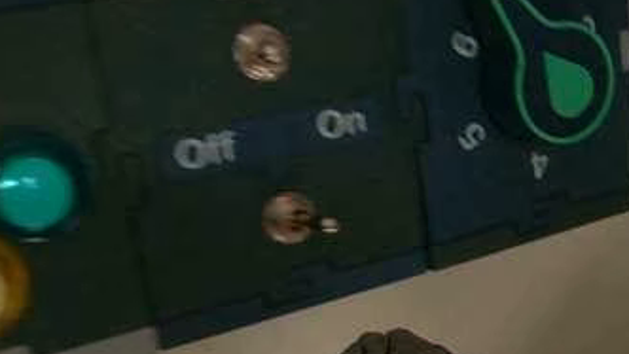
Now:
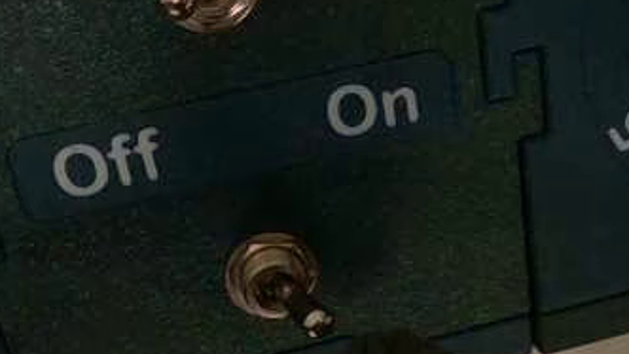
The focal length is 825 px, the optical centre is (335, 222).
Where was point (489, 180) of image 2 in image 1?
[401, 165]
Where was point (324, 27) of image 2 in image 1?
[318, 80]
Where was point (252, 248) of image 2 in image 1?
[280, 200]
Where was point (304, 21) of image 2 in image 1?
[308, 76]
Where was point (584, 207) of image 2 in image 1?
[450, 181]
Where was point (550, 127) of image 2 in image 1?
[430, 136]
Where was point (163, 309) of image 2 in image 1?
[230, 238]
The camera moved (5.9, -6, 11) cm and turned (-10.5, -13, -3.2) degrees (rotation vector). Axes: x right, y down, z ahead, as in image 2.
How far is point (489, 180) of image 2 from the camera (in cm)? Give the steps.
In image 1: (401, 165)
Lens distortion: small
Without the rotation = (401, 165) rotated by (10.5, 13, 3.2) degrees = (610, 12)
Parallax in y = 12 - 180 = -168 px
Pixels from centre = 12 - 222 = -210 px
Depth = (focal length * move down - pixels from centre * move ahead) / parallax = (825 * (-6) - (-210) * 11) / (-168) = (-4950 - (-2310)) / (-168) = -2640 / (-168) = 15.7 cm
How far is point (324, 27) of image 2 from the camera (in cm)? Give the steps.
In image 1: (318, 80)
Lens distortion: small
Without the rotation = (318, 80) rotated by (10.5, 13, 3.2) degrees = (525, -84)
Parallax in x = 525 - 324 = 201 px
Pixels from centre = 525 - 335 = 190 px
Depth = (focal length * move right - pixels from centre * move ahead) / parallax = (825 * 5.9 - 190 * 11) / 201 = (4867.5 - 2090) / 201 = 2777.5 / 201 = 13.8 cm
